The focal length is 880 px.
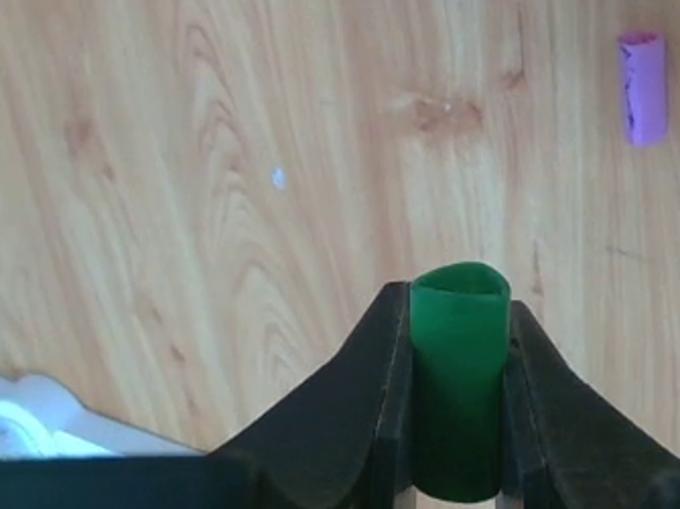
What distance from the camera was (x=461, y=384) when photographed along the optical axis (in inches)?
4.37

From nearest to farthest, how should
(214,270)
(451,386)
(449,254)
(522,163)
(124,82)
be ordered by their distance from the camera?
(451,386)
(522,163)
(449,254)
(124,82)
(214,270)

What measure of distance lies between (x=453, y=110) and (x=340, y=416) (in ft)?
0.659

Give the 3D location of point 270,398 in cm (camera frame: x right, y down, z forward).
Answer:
(-3.0, 6.5, 41.4)

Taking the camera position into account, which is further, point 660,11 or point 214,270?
point 214,270

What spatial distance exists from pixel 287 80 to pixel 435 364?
0.707 feet

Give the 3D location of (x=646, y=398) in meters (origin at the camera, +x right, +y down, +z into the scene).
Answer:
(0.105, 0.050, 0.293)

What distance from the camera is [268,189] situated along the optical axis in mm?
344

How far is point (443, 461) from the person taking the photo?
114mm

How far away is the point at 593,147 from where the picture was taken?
0.256m

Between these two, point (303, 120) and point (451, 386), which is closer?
point (451, 386)

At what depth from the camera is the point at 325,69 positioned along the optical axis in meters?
0.299

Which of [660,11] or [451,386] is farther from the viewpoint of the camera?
[660,11]

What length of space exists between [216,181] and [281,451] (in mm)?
284

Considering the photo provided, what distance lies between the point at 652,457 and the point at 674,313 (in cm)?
20.6

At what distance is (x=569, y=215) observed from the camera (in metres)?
0.274

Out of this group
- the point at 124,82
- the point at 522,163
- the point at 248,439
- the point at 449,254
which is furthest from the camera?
the point at 124,82

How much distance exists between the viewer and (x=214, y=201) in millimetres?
365

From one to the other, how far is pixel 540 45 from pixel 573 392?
175mm

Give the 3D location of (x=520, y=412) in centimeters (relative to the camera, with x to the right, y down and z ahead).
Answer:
(1.9, 1.7, 9.2)

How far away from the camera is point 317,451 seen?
0.082m

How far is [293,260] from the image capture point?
0.357 meters

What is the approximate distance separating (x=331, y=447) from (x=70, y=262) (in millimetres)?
388
